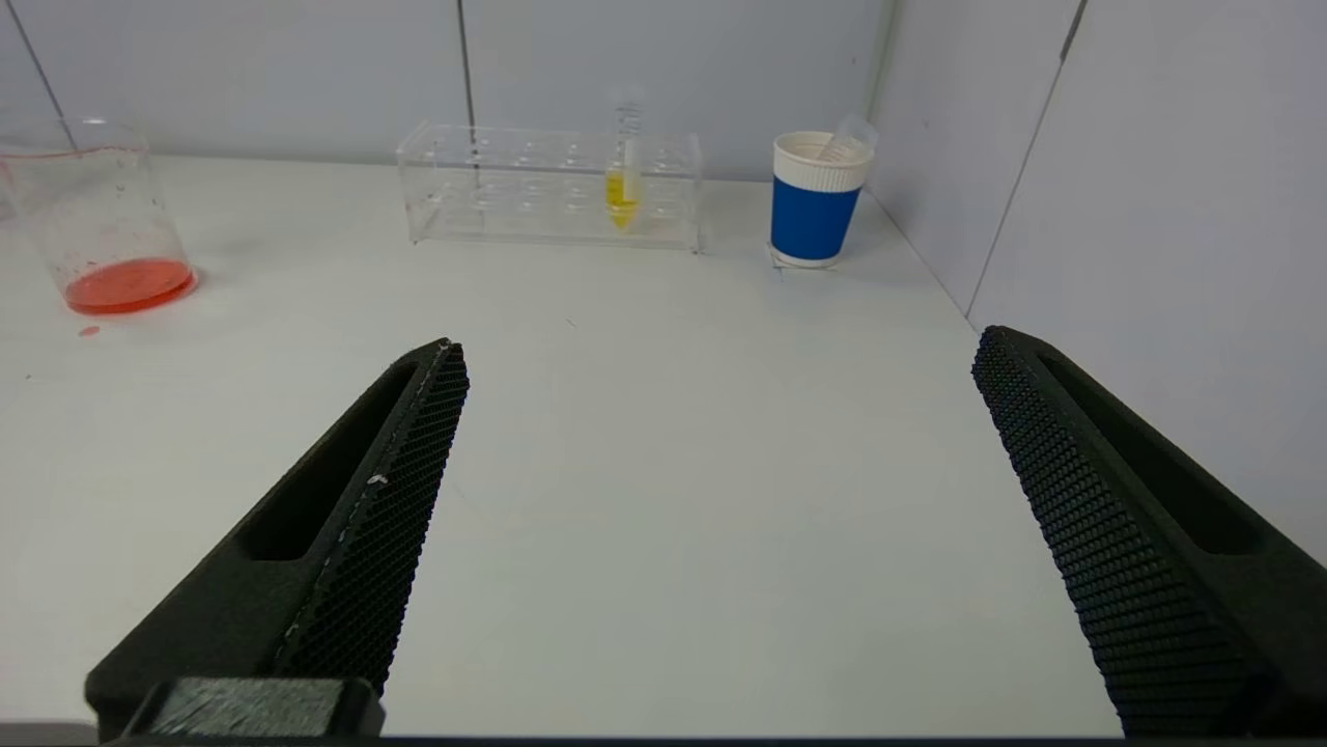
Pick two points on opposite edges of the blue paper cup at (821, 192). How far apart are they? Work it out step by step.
True size ~ 11.2 cm
Opposite edges: (818, 266), (824, 131)
Size in pixels = sqrt((824 - 818)**2 + (266 - 131)**2) = 135 px
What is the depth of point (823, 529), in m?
0.33
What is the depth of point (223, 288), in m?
0.47
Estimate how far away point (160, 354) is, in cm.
40.7
